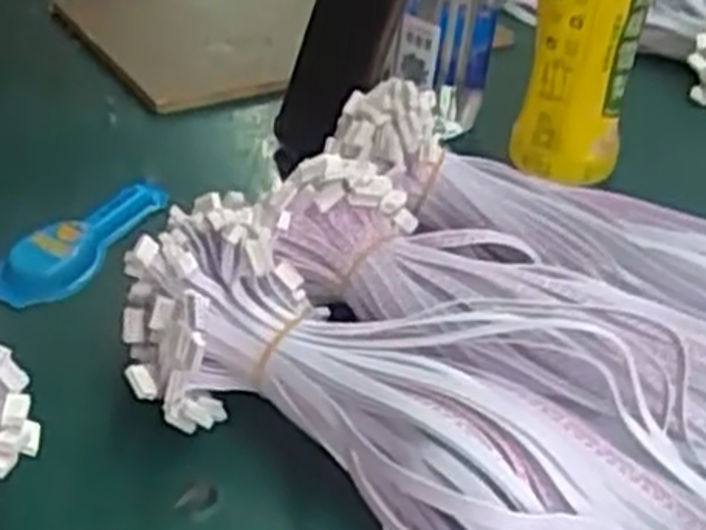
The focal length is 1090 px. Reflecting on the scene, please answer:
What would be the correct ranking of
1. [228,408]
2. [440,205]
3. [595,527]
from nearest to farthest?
[595,527] < [228,408] < [440,205]

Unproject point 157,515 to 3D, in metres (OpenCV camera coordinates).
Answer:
(-0.076, 0.096, 0.421)

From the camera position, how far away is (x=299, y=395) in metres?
0.433

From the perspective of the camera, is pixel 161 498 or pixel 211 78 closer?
pixel 161 498

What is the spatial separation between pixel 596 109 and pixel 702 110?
174 millimetres

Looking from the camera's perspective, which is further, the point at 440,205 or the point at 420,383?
the point at 440,205

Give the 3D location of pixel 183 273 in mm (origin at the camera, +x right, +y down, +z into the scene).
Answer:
(-71, 3, 452)

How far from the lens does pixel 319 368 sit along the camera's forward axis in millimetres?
437

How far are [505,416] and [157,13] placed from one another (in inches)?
22.41

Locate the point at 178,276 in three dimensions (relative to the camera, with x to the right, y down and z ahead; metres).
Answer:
(-0.073, 0.005, 0.451)

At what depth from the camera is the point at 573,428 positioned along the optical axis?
0.417 m

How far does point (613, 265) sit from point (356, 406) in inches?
6.82

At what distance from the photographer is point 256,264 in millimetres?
439

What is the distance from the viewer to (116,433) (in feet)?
1.452

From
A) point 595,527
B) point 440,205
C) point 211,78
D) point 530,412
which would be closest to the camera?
point 595,527

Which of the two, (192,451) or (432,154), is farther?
(432,154)

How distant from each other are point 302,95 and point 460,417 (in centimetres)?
36.3

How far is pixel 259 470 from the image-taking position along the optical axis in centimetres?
44.1

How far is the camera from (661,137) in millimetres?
777

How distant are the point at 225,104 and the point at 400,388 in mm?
407

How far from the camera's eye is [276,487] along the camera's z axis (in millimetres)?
435

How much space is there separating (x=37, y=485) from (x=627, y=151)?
51.3 centimetres

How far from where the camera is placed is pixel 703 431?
43.0 centimetres
